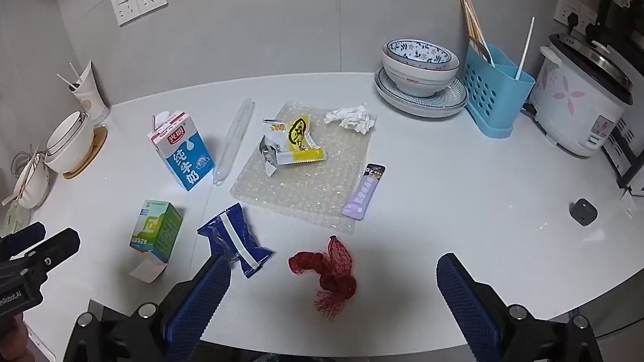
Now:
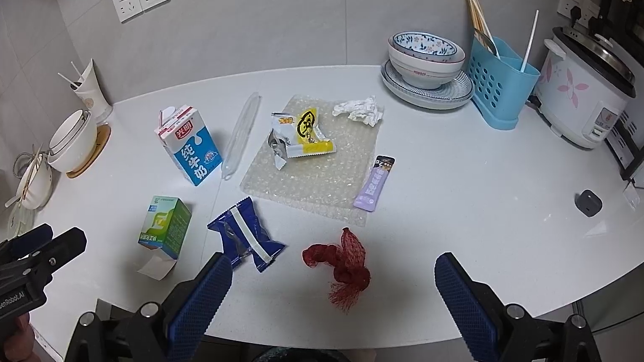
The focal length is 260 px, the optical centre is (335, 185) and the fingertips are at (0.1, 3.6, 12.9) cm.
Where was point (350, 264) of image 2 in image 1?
[337, 273]
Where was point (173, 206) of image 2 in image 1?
[164, 211]
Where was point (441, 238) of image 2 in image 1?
[430, 246]
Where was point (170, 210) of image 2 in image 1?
[161, 214]
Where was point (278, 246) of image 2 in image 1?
[266, 253]
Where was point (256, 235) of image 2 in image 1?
[244, 242]
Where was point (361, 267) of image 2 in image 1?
[347, 275]
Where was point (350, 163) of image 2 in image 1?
[340, 171]
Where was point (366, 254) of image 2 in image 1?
[353, 263]
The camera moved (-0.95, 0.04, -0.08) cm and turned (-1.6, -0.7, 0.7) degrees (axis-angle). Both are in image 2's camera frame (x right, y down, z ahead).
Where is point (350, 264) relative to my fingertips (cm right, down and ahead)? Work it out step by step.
Match in image 1: (337, 273)
Lens distortion: small
Corrected for the turn = (337, 273) rotated by (1.6, 0.7, -0.7) degrees = (341, 265)
Shift in x = 341 - 350 = -9 px, too small to triangulate
Depth by eye ≈ 27.5 cm
Right of the camera ≈ 1.7 cm
Down from the camera ≈ 8.6 cm
From the fingertips = (right, down, depth) - fingertips = (1.7, 8.6, 27.5) - (0.1, 3.6, 12.9) = (1.6, 5.0, 14.6) cm
Between the fingers? no
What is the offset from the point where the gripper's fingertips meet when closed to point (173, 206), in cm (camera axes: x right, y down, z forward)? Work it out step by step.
Match in image 1: (164, 211)
Lens distortion: too large to triangulate
Depth by eye ≈ 28.9 cm
Right of the camera ≈ -21.0 cm
Down from the camera ≈ 2.7 cm
From the fingertips = (right, down, depth) - fingertips = (-21.0, 2.7, 28.9) - (0.1, 3.6, 12.9) = (-21.1, -0.9, 16.0) cm
Between the fingers? no
